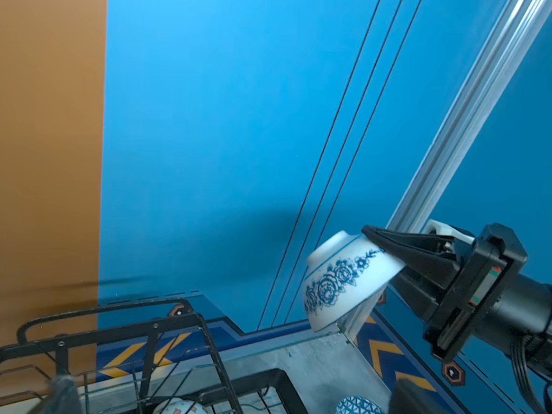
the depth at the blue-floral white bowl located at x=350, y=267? Around 0.27 meters
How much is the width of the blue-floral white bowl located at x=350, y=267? Around 0.08 meters
